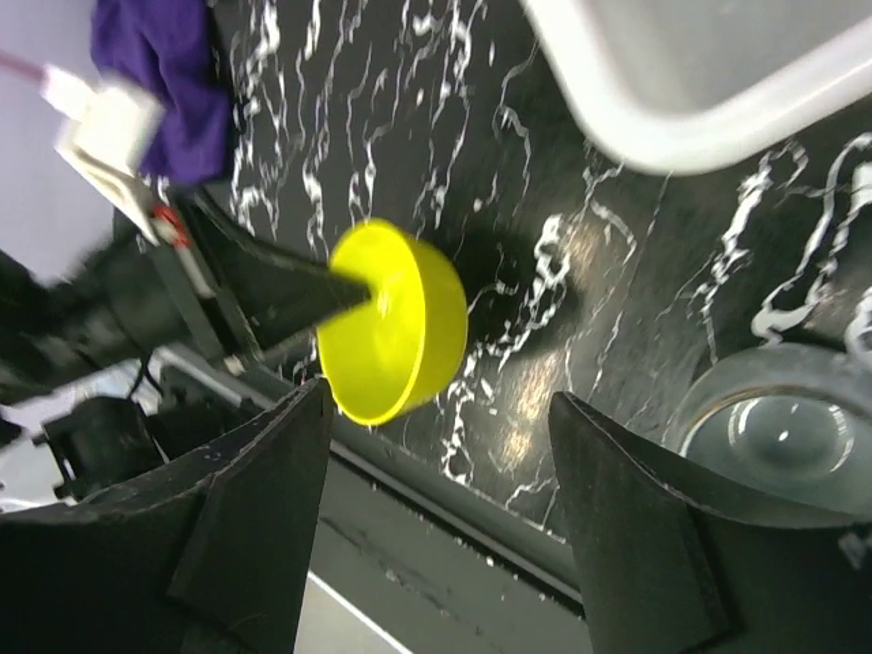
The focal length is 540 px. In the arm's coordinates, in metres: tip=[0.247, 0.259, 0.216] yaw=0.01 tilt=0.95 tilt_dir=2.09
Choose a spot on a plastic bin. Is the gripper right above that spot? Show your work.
Plastic bin: pixel (683, 87)
Spot straight below the gripper: (630, 341)
Offset right in the image ~ 0.028 m
Offset up in the image ~ 0.135 m
Image right, in the arm's axes = (cos(yaw), sin(yaw)) = (cos(0.01), sin(0.01)) = (1.000, 0.010)
Image up, in the arm's axes = (-sin(yaw), cos(yaw)) = (-0.010, 1.000)
Move = offset right * image right + offset up * image up = 0.028 * (1.000, 0.010) + 0.135 * (-0.010, 1.000) = (0.027, 0.135) m
Goal = tip + move = (0.247, 0.259) + (0.027, 0.135) = (0.274, 0.394) m
Length of the move = sqrt(0.027**2 + 0.135**2) = 0.138 m
Lined up (within 0.02 m)? 0.138 >= 0.02, so no
